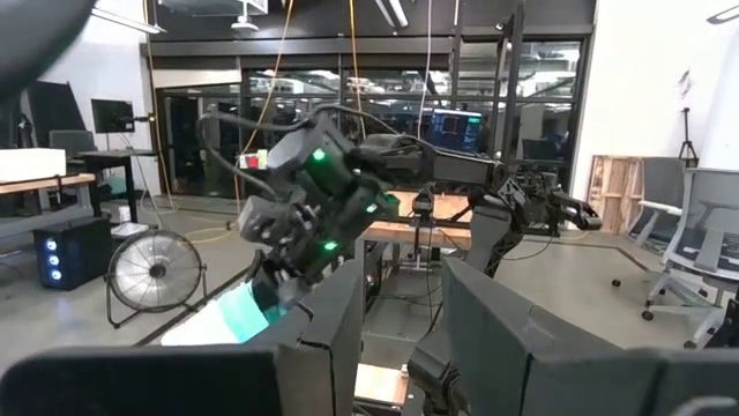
**I'd like the distance from the camera to the spot at (22, 297). (Unit: m)**
2.71 metres

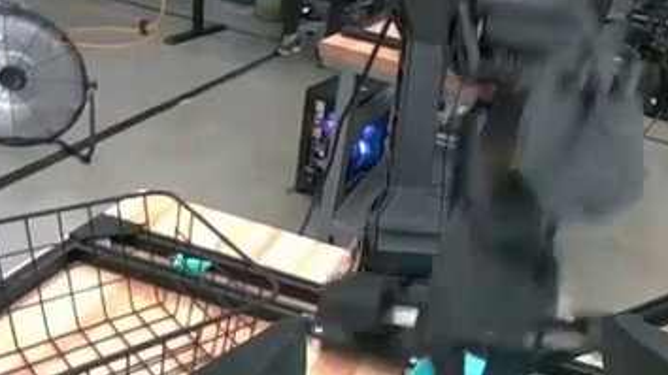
**I'd like the distance from the camera to the spot at (606, 70). (Unit: m)**
0.30 metres

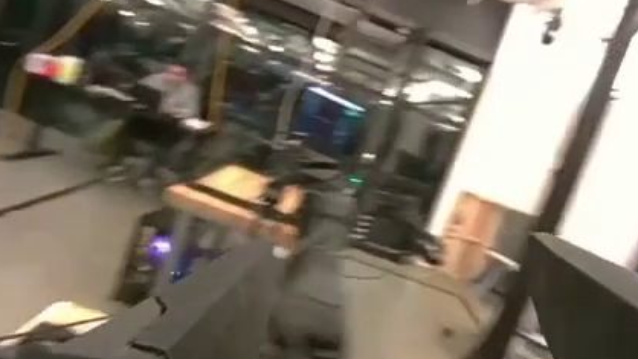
**I'd like the distance from the camera to the spot at (452, 342). (Unit: m)**
3.57 metres

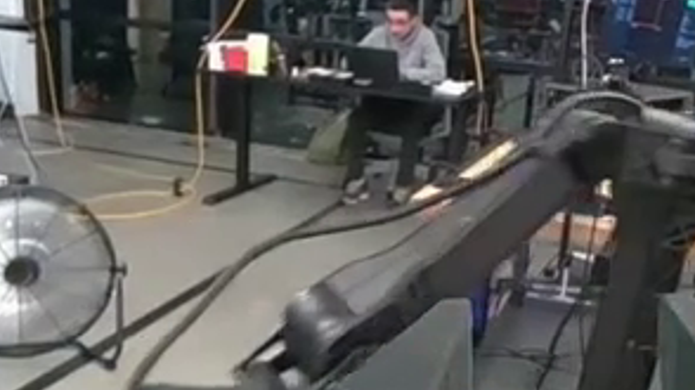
**I'd like the distance from the camera to the spot at (157, 372). (Unit: m)**
2.58 metres

